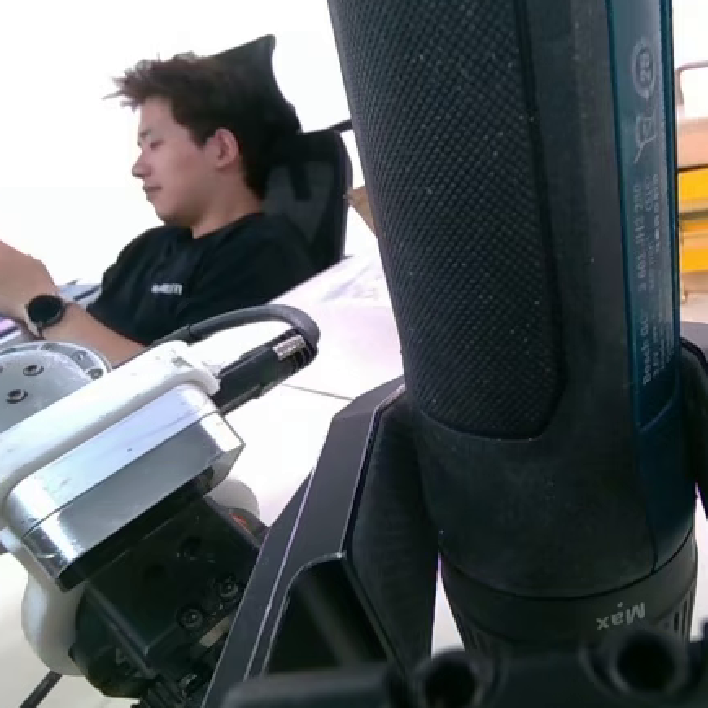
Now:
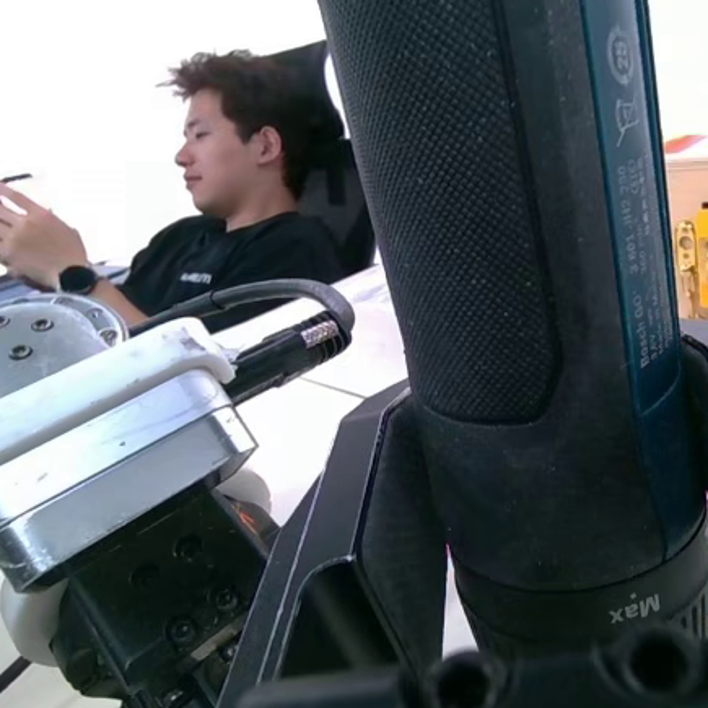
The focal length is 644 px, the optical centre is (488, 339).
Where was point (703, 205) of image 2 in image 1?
hidden
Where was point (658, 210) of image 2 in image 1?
on the gripper
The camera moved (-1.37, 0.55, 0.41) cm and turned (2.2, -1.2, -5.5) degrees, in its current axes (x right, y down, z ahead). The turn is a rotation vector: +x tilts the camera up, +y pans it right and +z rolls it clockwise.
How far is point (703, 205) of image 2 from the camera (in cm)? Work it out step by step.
Match in image 1: hidden, so can't triangulate
Depth ≈ 40.9 cm
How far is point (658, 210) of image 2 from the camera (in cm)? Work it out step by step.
Match in image 1: it moves with the camera, so can't triangulate
Depth ≈ 7.1 cm
